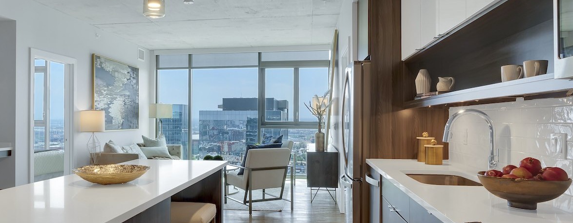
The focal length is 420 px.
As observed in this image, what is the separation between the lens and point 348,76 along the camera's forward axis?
3550 mm

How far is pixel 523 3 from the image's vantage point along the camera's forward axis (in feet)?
6.25

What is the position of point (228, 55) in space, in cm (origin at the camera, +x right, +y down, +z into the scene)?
(-113, -108, 815)

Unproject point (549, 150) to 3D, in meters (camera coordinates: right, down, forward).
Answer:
(1.10, 0.17, 1.97)

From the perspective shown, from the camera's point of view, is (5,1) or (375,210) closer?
(375,210)

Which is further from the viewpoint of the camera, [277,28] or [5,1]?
[277,28]

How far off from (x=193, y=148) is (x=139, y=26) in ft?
9.44

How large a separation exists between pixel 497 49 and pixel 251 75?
5827mm

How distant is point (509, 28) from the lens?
7.66ft

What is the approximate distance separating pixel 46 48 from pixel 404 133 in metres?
4.24

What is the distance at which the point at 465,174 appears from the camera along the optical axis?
8.40ft

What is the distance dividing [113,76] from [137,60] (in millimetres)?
1092

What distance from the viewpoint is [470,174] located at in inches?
99.2

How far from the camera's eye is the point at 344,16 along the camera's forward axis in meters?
5.18

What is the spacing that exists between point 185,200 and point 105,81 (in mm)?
4077

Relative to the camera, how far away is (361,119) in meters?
3.30

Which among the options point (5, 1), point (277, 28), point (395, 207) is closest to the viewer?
point (395, 207)

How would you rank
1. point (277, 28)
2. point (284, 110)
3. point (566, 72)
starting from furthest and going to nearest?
point (284, 110), point (277, 28), point (566, 72)

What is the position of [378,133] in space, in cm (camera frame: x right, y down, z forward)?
(68, 17, 334)

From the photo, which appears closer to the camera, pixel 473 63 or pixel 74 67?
pixel 473 63

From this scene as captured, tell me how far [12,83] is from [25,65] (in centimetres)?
30

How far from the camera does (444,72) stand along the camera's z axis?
3.28m

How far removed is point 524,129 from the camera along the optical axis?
2186 mm
